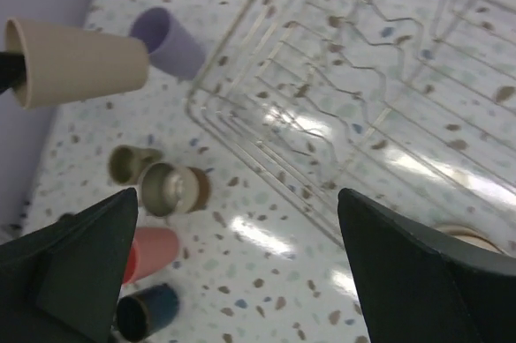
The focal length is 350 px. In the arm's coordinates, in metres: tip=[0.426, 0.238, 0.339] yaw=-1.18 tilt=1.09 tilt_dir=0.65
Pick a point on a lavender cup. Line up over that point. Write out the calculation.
Lavender cup: at (175, 52)
Spot straight below the gripper: (354, 203)
Gap right in the image: about -0.212 m
Gap up in the image: about 0.204 m
Image right, in the arm's axes = (cos(yaw), sin(yaw)) = (cos(-1.18), sin(-1.18)) = (0.381, -0.925)
Image up, in the arm's axes = (-sin(yaw), cos(yaw)) = (0.925, 0.381)
Move = gap right * image right + gap up * image up = -0.212 * (0.381, -0.925) + 0.204 * (0.925, 0.381) = (0.108, 0.274) m
Goal = tip + move = (0.426, 0.238) + (0.108, 0.274) = (0.534, 0.512) m
Length of the move = sqrt(0.108^2 + 0.274^2) = 0.295 m
Lined up already (within 0.02 m)? 0.295 >= 0.02, so no
